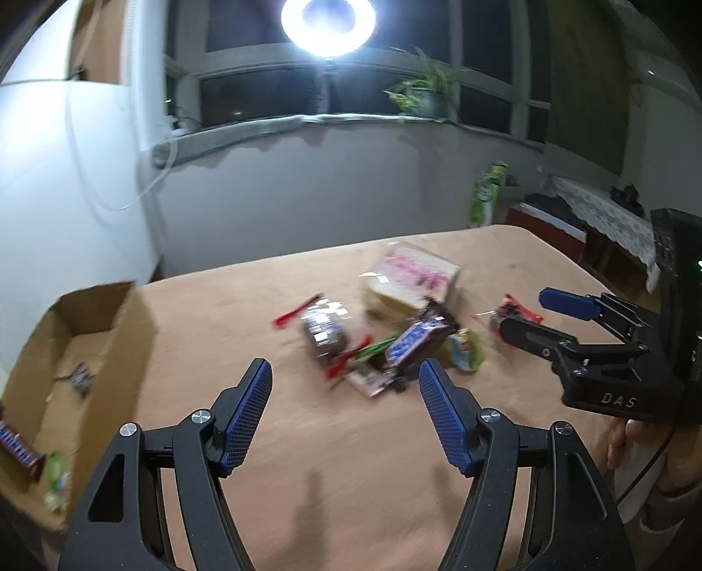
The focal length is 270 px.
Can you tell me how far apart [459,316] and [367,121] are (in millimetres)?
646

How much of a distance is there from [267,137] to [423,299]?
0.622 meters

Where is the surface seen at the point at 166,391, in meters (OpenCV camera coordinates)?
(-0.159, 0.088, 0.191)

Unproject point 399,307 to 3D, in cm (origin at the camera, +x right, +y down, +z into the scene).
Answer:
(5.1, 1.4, 24.9)

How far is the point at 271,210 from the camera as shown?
2.375 ft

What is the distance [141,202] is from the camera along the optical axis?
0.541m

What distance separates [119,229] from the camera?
0.427 meters

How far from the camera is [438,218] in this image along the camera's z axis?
3.065 ft

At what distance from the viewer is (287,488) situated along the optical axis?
0.138m

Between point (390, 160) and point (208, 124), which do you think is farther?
point (208, 124)

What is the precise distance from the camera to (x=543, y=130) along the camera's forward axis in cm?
140.3

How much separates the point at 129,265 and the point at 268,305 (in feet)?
1.486

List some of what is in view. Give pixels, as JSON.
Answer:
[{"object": "cardboard box", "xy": [66, 351]}, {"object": "ring light", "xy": [328, 20]}]

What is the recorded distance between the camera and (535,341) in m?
0.129

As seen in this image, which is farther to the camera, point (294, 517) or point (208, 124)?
point (208, 124)

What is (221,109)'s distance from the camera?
41.98 inches

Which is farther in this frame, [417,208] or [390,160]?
[417,208]

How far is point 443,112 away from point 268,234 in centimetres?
69.7
